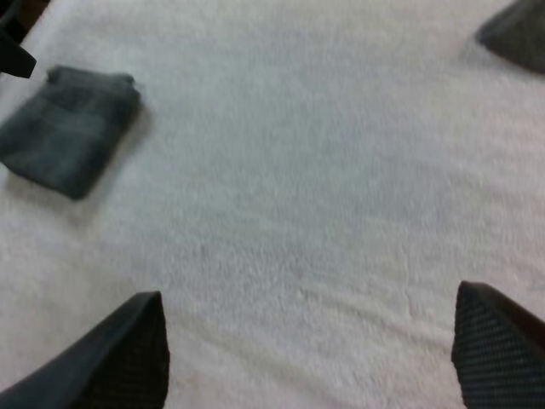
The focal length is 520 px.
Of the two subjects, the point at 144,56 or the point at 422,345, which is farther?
the point at 144,56

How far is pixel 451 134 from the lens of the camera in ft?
1.611

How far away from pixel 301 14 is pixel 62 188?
1.094ft

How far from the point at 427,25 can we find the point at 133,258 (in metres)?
0.391

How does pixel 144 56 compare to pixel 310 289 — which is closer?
pixel 310 289

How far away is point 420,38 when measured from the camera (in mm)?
548

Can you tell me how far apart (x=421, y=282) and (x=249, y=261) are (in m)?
0.158

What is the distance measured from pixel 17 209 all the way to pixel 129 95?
0.595 feet

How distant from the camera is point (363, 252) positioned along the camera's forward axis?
465 millimetres

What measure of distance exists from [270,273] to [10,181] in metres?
0.346

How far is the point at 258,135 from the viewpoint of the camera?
0.551m

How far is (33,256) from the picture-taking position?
0.561 m

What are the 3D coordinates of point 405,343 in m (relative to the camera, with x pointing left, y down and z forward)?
(-0.103, 0.106, 0.422)

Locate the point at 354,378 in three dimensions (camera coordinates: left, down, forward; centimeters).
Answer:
(-6.1, 13.4, 42.1)

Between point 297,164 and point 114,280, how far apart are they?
0.714 ft

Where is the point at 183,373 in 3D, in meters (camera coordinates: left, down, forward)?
(0.084, 0.143, 0.462)

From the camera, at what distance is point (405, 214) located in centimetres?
46.9

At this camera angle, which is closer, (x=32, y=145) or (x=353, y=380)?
(x=353, y=380)

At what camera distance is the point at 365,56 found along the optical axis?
55.7 centimetres

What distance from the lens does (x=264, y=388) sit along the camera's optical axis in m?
0.438

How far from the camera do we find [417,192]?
0.475 metres
